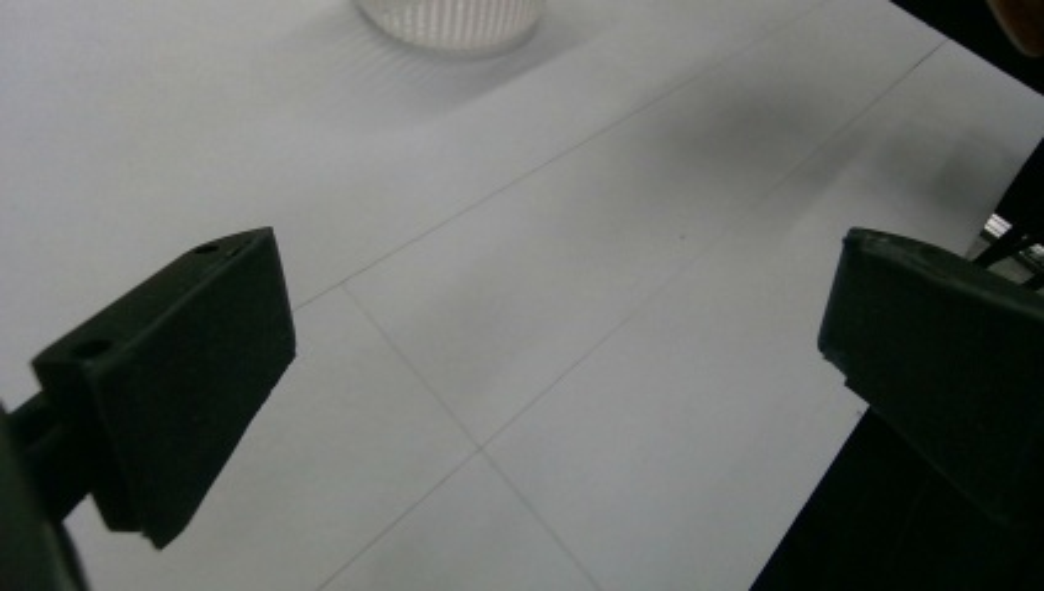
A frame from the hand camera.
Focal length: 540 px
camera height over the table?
Roughly 0.210m.
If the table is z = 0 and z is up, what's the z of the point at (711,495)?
Roughly 0.000m.
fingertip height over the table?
Roughly 0.122m.
